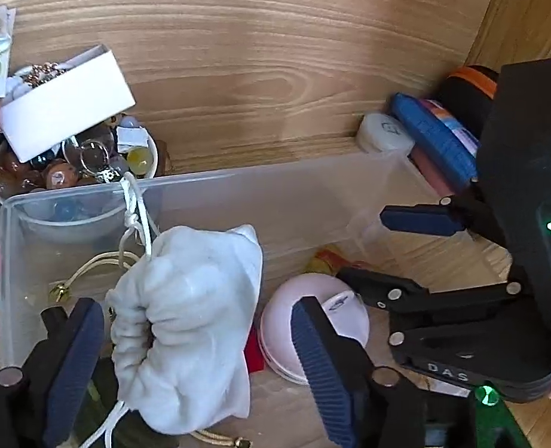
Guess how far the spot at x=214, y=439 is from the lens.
Roughly 163 millimetres.
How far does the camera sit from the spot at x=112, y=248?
Roughly 207 millimetres.
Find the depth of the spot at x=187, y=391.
Roughly 114 millimetres.
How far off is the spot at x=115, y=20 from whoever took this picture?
Roughly 197 millimetres.
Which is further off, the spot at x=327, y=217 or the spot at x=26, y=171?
The spot at x=327, y=217.
